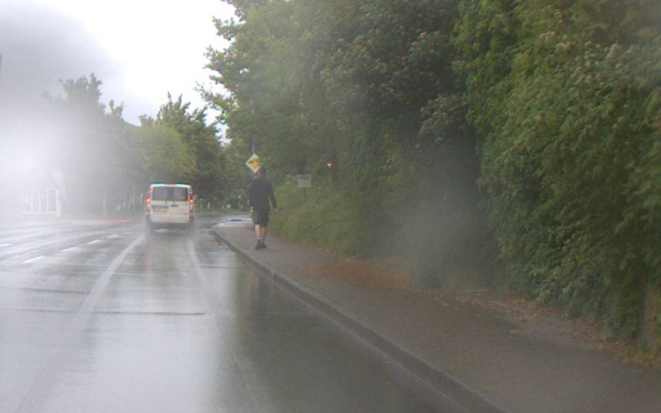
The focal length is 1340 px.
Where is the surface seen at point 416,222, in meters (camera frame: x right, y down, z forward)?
(1.27, 0.22, 20.37)

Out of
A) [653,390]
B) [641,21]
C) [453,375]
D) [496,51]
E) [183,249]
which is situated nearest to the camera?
[653,390]

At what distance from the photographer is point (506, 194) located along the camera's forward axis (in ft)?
47.9

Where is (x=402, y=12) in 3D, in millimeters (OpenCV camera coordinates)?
(851, -2193, 16105)

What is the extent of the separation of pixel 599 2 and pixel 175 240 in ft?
128

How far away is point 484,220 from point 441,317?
10.8 feet

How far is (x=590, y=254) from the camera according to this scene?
39.6 feet

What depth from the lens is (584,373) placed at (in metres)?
10.0

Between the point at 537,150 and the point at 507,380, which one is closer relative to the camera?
the point at 507,380

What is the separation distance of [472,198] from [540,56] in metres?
6.81

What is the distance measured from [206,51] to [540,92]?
32.4 metres

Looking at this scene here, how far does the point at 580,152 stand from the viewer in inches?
439

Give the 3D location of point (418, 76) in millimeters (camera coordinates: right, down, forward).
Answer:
(1058, -1514, 16489)

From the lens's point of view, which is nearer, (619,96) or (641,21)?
(619,96)

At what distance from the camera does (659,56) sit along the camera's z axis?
10169 millimetres

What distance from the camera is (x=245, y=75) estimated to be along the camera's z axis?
4291 centimetres

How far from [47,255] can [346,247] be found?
627 cm

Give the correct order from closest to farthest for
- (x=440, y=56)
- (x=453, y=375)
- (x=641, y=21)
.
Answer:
1. (x=453, y=375)
2. (x=641, y=21)
3. (x=440, y=56)

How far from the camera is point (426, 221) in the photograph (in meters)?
19.8

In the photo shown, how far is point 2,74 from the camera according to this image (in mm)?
61836

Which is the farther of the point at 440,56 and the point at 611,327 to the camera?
the point at 440,56

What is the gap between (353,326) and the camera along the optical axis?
1454 centimetres

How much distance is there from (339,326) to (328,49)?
381 cm
